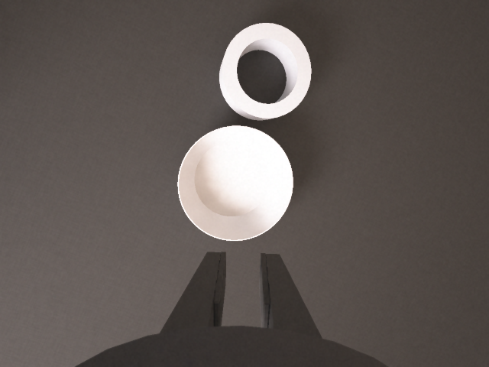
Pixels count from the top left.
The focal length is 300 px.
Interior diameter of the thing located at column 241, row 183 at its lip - 0.143 metres
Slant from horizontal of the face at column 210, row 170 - 0°
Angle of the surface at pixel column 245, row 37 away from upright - 90°
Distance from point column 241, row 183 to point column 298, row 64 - 0.171 metres
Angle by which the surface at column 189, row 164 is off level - 67°
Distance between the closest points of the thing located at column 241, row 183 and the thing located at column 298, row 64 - 0.015 metres
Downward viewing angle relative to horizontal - 77°
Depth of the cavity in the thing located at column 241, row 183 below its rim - 0.047 metres
